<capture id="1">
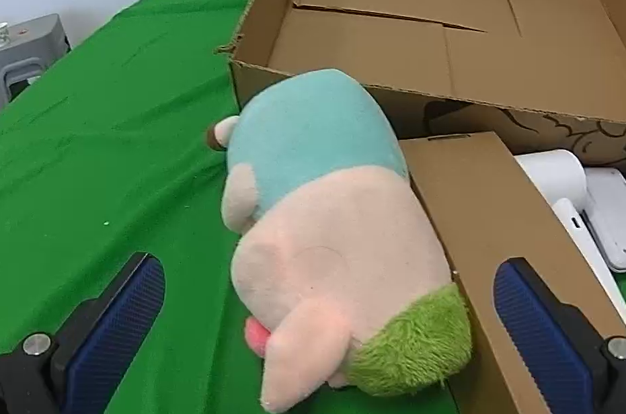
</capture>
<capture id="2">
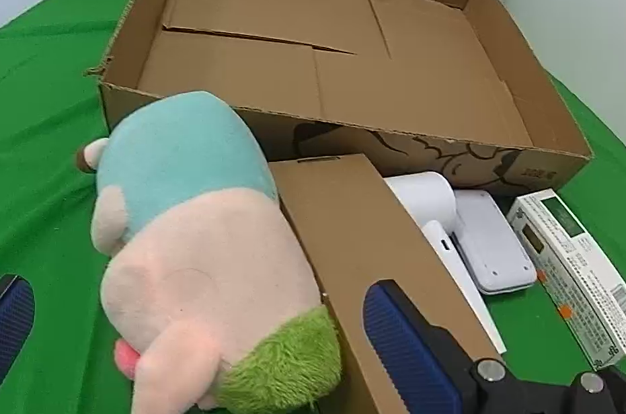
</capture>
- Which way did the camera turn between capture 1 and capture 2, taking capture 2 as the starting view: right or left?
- left
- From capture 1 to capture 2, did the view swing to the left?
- no
